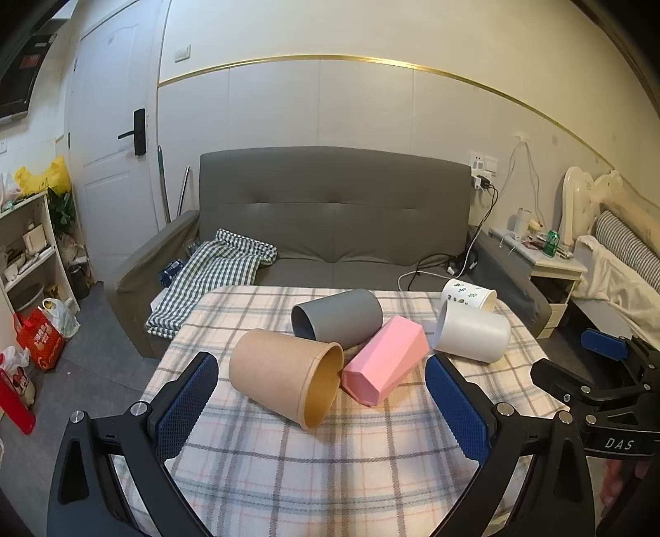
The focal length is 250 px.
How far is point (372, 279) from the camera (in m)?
0.89
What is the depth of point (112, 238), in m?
1.19
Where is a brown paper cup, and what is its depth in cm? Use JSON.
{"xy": [292, 375], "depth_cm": 19.3}
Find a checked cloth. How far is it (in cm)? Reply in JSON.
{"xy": [386, 470], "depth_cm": 18.1}
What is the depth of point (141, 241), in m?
1.19
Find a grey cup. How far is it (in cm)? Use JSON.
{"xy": [349, 317], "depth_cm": 29.1}
